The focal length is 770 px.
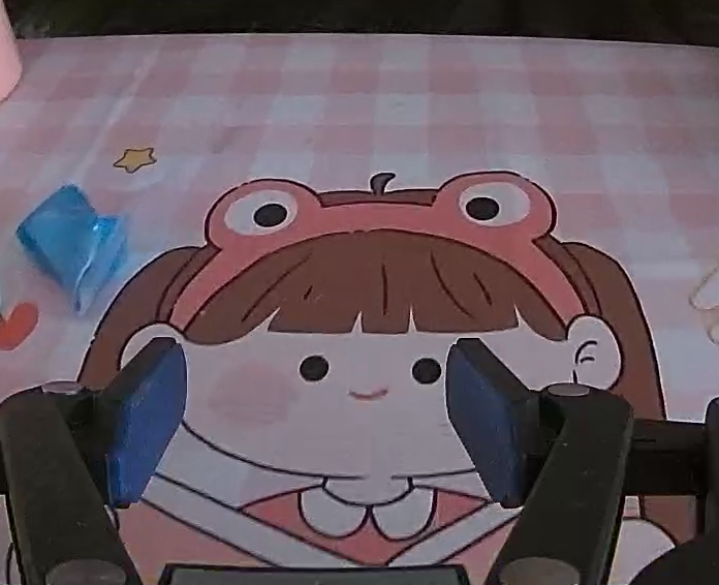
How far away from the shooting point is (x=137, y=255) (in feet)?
0.988

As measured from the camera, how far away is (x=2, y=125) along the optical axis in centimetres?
37.7

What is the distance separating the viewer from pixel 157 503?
223mm

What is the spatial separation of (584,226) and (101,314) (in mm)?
192

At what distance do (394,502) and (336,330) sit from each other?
7.2 centimetres

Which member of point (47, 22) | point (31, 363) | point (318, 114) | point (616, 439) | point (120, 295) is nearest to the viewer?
point (616, 439)

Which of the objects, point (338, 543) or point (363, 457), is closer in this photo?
point (338, 543)

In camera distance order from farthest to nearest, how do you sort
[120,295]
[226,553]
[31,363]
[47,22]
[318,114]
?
[47,22] > [318,114] > [120,295] > [31,363] > [226,553]

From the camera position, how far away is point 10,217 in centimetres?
32.2

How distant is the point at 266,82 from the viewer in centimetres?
39.5

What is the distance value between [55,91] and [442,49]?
22.0 cm

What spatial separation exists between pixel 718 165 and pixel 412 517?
0.722ft

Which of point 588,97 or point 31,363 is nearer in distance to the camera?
point 31,363

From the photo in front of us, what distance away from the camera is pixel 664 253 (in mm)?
288

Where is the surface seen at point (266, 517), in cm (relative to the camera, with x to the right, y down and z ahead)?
(-2.6, 6.7, 21.9)

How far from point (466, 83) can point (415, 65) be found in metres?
0.032

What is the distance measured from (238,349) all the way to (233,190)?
0.301 ft

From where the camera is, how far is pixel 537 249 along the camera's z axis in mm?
295

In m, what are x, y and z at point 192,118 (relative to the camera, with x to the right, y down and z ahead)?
(-0.084, -0.086, 0.373)

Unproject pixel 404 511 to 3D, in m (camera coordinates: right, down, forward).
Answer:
(0.013, 0.064, 0.220)

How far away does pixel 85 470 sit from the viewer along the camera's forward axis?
0.250 feet

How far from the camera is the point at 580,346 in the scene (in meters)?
0.260

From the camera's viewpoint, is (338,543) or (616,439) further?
(338,543)
